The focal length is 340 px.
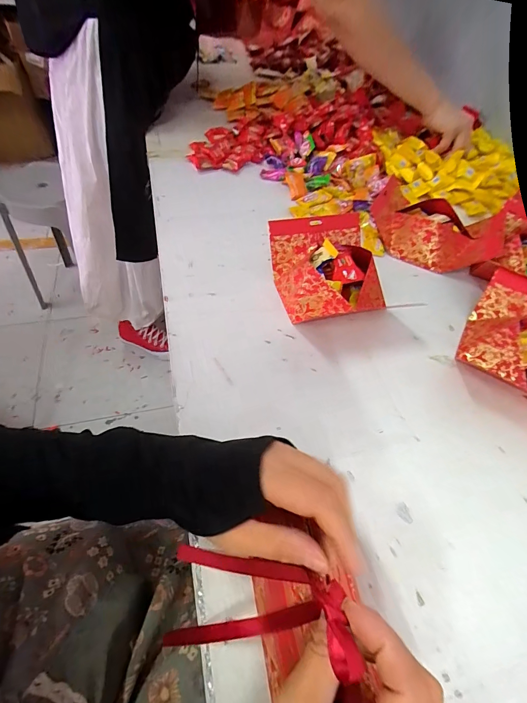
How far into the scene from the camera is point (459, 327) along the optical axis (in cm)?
42.8

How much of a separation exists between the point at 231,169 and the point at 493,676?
0.71 m

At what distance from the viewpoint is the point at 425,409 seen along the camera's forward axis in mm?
354

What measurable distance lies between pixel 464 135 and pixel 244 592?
0.76 metres

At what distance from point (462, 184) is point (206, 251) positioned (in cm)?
47.2

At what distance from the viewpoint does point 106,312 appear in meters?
1.06

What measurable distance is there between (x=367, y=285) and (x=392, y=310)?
0.171ft

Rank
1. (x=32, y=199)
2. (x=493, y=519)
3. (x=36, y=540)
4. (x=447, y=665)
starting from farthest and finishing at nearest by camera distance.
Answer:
1. (x=32, y=199)
2. (x=36, y=540)
3. (x=493, y=519)
4. (x=447, y=665)

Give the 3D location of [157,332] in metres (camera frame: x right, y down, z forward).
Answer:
(-0.376, -0.066, 1.212)

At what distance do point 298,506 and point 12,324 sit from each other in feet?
4.76

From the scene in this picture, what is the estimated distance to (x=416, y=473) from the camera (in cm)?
31.5

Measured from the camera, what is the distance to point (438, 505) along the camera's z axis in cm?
30.0

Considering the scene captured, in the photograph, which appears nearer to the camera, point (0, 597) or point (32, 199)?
point (0, 597)

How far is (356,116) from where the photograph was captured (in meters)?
0.64

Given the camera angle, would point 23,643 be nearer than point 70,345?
Yes

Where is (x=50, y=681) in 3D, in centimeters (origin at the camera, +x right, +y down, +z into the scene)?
(-16.7, 25.8, 26.8)

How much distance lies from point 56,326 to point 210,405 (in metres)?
1.19

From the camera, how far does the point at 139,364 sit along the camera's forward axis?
1.21m

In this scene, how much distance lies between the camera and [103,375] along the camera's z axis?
1.17 m

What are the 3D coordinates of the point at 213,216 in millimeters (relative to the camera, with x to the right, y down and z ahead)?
(-80, -214, 541)

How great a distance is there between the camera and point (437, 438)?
0.34 metres

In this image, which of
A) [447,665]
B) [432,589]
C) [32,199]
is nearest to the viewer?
[447,665]

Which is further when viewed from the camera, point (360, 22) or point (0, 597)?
point (360, 22)
